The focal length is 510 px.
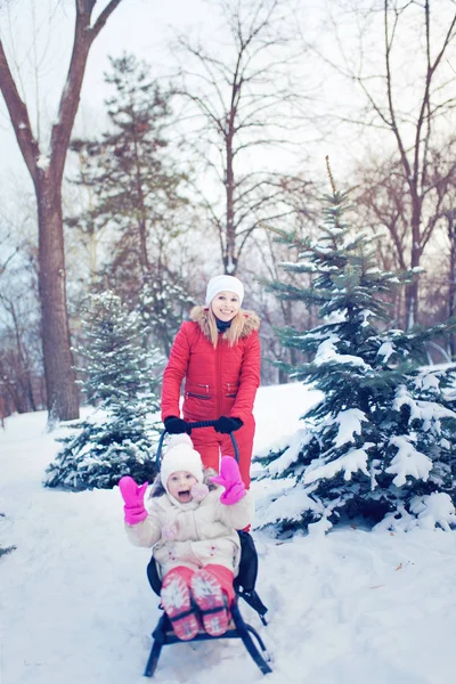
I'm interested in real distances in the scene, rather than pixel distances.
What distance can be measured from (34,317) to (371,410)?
29.7 meters

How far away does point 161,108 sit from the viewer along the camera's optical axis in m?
18.1

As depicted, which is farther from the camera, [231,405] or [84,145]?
[84,145]

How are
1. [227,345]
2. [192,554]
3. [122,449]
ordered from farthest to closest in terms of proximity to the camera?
[122,449] > [227,345] > [192,554]

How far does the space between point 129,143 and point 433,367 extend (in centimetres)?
1688

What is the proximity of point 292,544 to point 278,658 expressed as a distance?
133cm

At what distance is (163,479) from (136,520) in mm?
308

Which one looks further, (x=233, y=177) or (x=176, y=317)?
(x=176, y=317)

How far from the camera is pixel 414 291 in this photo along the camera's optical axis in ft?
44.3

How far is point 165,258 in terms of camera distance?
2266cm

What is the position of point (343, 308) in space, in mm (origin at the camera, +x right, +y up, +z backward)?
(999, 290, -4395)

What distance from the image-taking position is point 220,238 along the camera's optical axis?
55.8 feet

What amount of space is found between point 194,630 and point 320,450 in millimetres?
2343

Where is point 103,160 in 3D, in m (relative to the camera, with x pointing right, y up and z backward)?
(-4.62, 6.72, -18.83)

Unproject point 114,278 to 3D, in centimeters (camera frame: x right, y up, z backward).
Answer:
(-424, 237, -1905)

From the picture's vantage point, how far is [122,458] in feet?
19.9

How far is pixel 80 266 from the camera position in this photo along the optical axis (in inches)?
1057

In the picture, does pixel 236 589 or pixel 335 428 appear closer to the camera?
pixel 236 589

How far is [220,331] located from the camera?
3672mm

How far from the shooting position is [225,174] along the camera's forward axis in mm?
16016

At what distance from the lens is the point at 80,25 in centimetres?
1009

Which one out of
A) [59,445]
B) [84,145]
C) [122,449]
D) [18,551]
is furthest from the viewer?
[84,145]

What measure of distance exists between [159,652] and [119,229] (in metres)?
18.0
